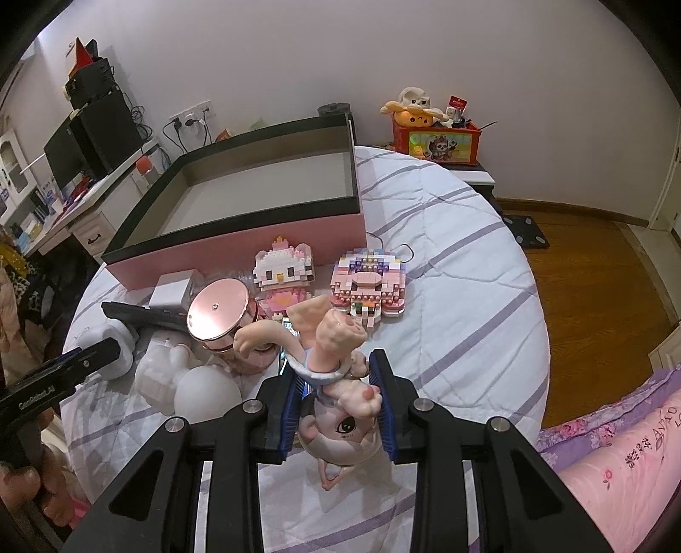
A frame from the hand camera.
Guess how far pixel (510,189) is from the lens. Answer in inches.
45.4
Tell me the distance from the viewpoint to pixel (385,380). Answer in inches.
3.5
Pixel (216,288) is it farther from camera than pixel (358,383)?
yep
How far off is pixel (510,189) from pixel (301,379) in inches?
61.8
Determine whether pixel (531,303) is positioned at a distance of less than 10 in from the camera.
yep
